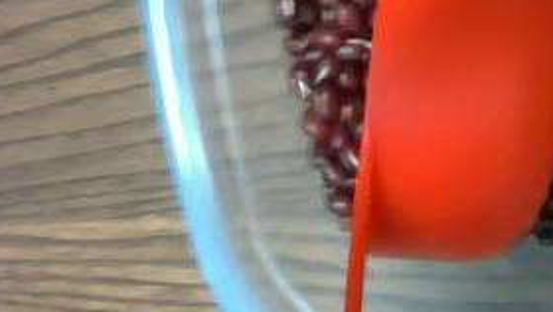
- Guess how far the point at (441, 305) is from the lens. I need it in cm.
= 18.4
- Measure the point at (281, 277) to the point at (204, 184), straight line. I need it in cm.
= 9.1
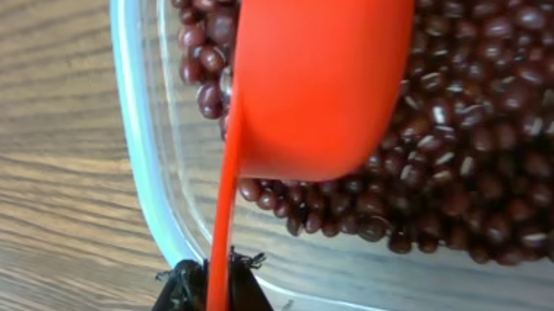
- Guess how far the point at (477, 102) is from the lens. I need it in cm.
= 12.5
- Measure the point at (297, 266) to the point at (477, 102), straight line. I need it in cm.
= 9.8
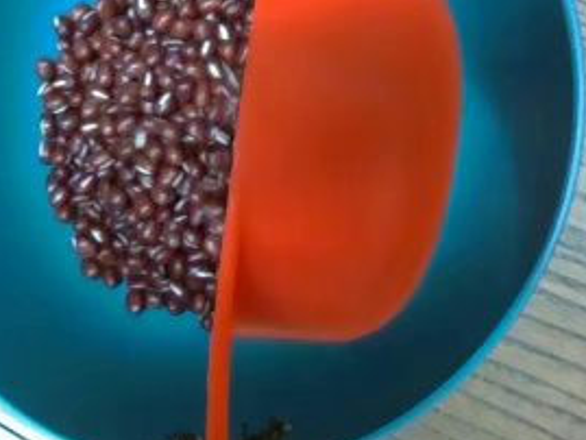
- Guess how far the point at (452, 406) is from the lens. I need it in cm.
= 25.2
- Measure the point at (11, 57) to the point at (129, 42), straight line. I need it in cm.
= 3.5
